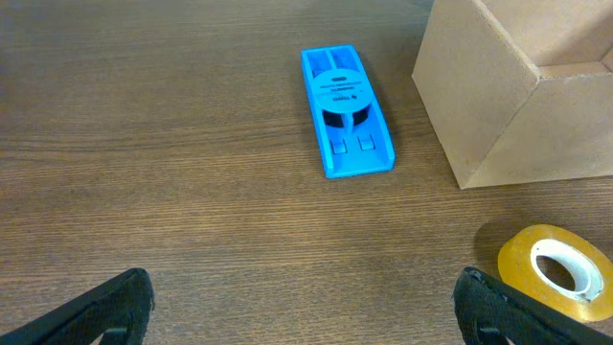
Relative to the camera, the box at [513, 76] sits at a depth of 165 mm.
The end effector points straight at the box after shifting 112 mm to the right and 46 mm up.
